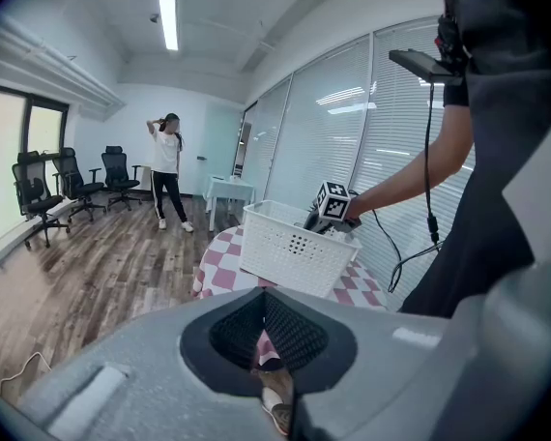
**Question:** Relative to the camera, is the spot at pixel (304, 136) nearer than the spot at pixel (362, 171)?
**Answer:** no

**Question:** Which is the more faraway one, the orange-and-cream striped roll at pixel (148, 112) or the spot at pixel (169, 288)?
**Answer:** orange-and-cream striped roll not visible

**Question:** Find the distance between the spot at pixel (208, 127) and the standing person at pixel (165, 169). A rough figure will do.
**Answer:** about 78 inches

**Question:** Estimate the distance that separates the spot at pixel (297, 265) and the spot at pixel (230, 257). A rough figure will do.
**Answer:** about 10 inches

